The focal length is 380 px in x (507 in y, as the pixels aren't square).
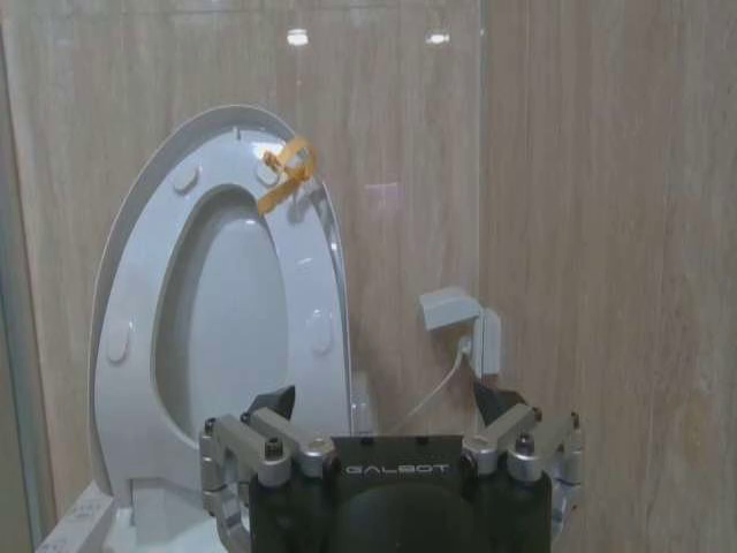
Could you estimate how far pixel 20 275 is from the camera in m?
0.854

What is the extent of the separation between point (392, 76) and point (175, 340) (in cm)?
60.5

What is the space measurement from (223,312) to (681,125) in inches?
23.44

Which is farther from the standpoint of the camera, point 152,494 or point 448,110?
point 448,110

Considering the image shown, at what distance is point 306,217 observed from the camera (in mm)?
564

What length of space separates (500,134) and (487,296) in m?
0.258

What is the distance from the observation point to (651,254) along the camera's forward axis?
0.357 metres

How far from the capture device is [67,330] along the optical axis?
87.8 centimetres

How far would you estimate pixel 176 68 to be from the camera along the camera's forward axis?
0.828m

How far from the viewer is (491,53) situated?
0.786 m

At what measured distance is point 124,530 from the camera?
22.59 inches

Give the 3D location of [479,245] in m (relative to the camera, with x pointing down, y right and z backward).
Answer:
(-0.062, 0.244, -0.878)

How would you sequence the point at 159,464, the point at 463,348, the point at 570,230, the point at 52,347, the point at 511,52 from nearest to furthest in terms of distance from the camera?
the point at 570,230 → the point at 159,464 → the point at 511,52 → the point at 463,348 → the point at 52,347

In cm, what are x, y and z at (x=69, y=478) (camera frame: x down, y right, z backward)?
(36.1, -74.3, -90.0)

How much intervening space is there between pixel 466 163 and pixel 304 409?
57.6 centimetres

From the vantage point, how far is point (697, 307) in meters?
0.309

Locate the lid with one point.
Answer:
(236,310)

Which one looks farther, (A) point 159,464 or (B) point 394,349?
(B) point 394,349
